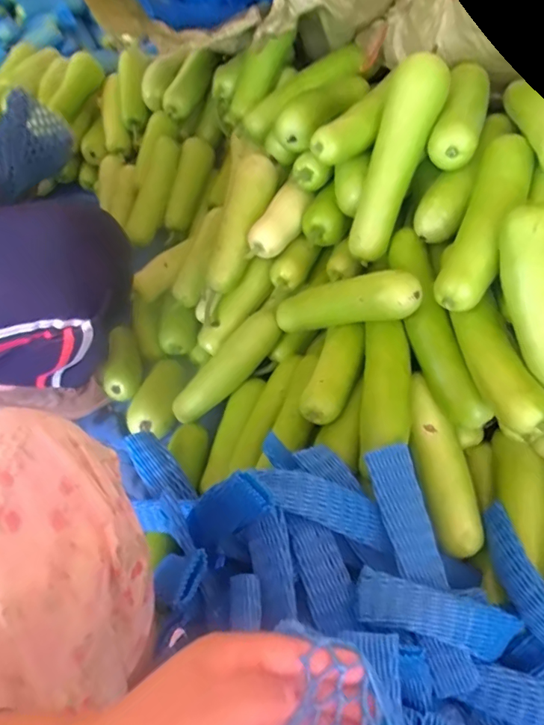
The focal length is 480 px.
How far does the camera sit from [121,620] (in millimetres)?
383

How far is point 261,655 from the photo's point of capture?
258 mm

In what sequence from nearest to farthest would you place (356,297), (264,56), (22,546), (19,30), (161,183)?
(22,546)
(356,297)
(264,56)
(161,183)
(19,30)

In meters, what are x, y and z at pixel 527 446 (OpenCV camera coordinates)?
(0.308, 0.101, 0.580)

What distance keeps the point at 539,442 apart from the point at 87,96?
1198 mm

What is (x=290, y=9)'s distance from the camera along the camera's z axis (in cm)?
68.4

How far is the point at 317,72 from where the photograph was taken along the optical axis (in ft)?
2.71

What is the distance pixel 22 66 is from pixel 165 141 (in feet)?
1.92

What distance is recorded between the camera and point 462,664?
47.1cm

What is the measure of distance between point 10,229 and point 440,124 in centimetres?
51.8

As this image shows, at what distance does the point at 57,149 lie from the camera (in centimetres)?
71.7

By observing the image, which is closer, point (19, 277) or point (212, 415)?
point (19, 277)

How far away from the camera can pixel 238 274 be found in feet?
2.48

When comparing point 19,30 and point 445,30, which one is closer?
point 445,30

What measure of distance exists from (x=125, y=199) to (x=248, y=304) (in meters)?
0.41

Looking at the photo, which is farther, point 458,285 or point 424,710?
point 458,285

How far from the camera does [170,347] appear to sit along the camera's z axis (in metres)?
0.82

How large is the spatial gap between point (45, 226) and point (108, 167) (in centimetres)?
60.4

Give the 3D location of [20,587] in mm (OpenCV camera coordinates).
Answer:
(-167, 149, 320)

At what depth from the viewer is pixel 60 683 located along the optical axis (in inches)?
12.78

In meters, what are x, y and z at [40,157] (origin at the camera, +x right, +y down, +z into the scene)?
(-0.326, -0.289, 0.682)

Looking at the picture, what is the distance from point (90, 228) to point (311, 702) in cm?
53.5

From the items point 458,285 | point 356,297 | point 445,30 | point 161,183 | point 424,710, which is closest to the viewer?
point 424,710
